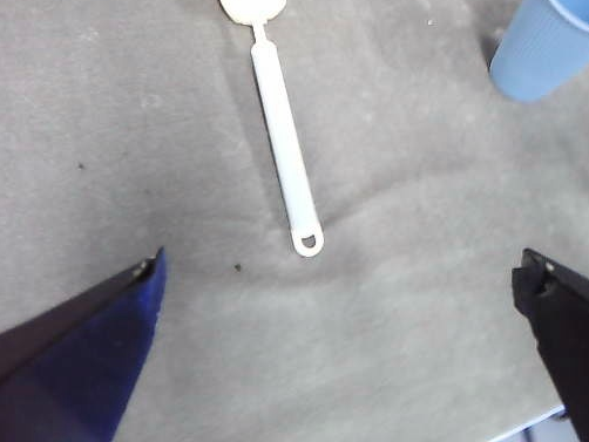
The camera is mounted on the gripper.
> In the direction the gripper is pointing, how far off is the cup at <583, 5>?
about 32.0 cm
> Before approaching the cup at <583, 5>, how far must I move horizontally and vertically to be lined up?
18.8 cm right, 4.0 cm up
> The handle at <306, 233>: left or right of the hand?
left
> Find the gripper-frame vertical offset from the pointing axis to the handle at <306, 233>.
10.1 cm down
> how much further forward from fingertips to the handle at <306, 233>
about 20.5 cm
